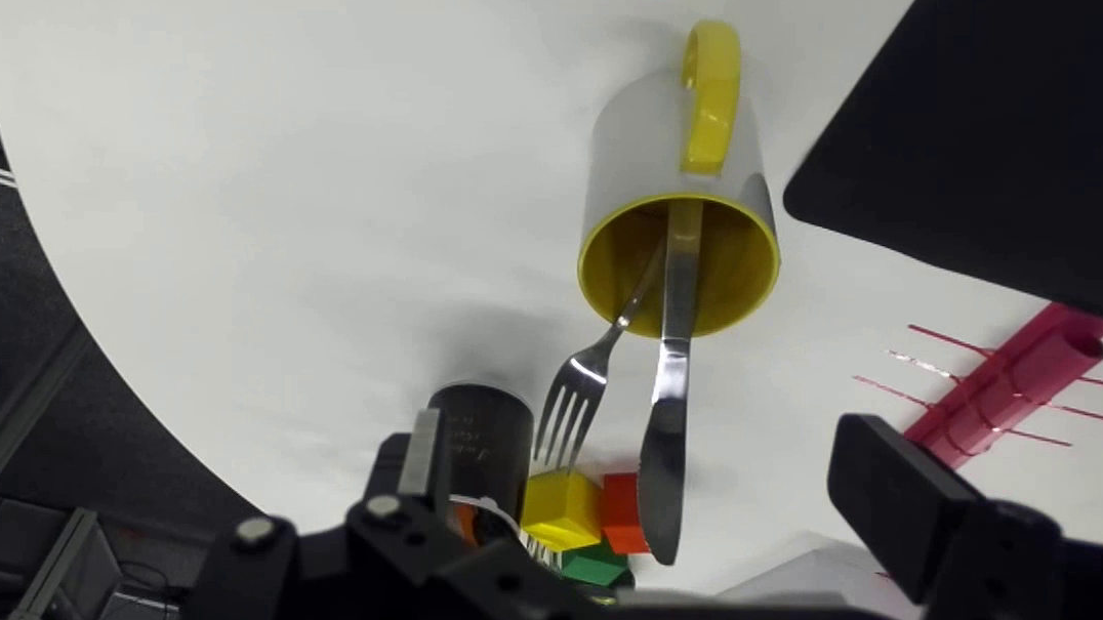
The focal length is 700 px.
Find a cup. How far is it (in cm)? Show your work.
Position in the image: (677, 143)
Endpoints: (585, 199), (762, 167)
Size in the image = sqrt((762 - 585)**2 + (199 - 167)**2) = 180 px
Actual size ~ 7.5 cm
Depth = focal length * actual size / size in the image = 700 * 7.5 / 180 = 29.2 cm
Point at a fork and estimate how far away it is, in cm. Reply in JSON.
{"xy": [580, 377], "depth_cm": 32.1}
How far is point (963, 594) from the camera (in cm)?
8.8
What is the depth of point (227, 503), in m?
2.544
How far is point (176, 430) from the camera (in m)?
0.646
